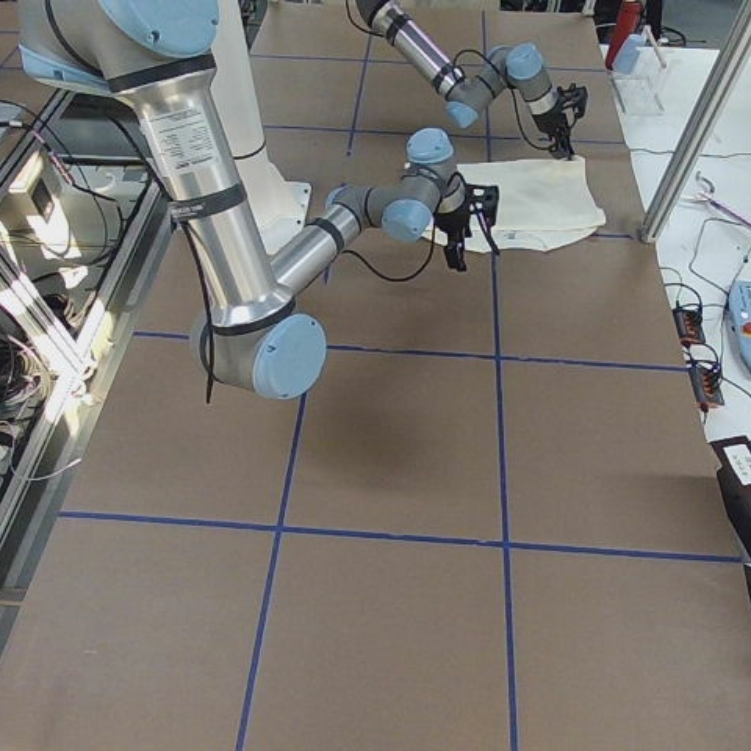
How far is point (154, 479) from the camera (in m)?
1.077
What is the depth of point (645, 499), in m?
1.056
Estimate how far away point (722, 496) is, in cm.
107.0
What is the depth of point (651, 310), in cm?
131.5
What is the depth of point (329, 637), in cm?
92.2
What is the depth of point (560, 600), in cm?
95.5
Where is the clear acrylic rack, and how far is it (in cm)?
(640, 91), 198.1 cm
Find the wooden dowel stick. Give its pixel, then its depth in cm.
(646, 28), 194.3 cm
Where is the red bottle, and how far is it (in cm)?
(625, 27), 198.7 cm
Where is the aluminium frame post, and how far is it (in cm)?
(707, 107), 113.9 cm
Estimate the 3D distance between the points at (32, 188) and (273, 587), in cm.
218.3
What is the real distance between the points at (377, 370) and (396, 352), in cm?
6.2
